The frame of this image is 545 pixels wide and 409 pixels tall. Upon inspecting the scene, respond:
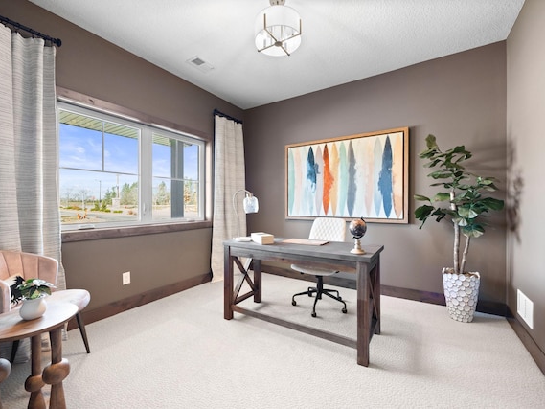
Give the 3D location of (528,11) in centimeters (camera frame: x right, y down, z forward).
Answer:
(200, -151, 203)

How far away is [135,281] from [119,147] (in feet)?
4.84

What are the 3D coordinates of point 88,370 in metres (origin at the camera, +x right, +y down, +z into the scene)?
(-1.25, 1.12, 1.72)

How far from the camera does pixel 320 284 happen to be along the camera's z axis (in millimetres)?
2803

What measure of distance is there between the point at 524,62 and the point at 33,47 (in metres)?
3.98

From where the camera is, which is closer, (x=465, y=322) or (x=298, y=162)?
(x=465, y=322)

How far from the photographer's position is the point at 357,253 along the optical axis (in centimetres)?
190

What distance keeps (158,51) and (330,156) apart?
7.87 feet

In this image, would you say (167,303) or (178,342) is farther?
(167,303)

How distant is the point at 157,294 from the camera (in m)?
3.01

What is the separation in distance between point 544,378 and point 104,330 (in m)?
3.29

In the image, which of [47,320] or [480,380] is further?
[480,380]

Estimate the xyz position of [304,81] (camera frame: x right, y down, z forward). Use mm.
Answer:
(420, -1640, 3421)

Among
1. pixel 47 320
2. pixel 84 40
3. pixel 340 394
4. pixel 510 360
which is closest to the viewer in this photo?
pixel 47 320

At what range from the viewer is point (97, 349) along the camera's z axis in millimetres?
1969

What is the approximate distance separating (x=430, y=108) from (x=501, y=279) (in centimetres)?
194

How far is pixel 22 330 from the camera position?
1.19 m

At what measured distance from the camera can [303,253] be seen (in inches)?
81.4

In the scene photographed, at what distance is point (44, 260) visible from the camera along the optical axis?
1.85m

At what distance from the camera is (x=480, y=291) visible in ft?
8.86

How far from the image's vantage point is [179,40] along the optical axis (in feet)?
8.36

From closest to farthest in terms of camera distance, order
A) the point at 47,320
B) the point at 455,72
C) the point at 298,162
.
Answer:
1. the point at 47,320
2. the point at 455,72
3. the point at 298,162

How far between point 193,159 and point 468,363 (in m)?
3.61
